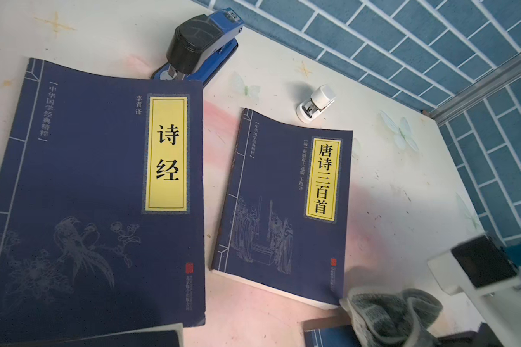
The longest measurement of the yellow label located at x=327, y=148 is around 8.9 centimetres.
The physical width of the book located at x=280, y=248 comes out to 12.9 centimetres.
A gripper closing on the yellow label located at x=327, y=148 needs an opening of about 3.1 centimetres.
